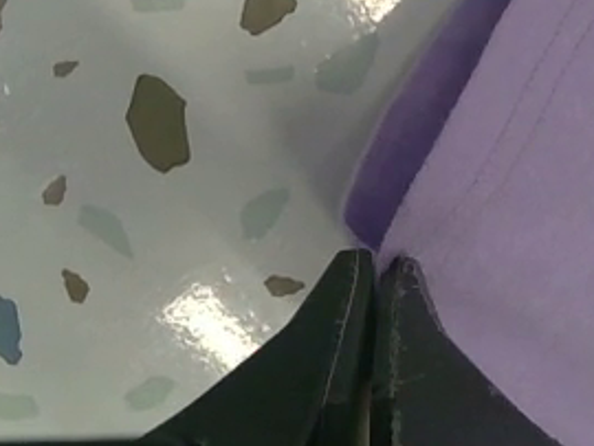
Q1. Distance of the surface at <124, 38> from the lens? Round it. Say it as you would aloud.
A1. Eighteen centimetres

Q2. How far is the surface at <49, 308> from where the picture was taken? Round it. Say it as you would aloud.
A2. Twenty centimetres

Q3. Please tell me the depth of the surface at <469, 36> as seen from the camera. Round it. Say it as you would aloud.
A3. Seventeen centimetres

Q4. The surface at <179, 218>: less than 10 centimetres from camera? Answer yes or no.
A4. No

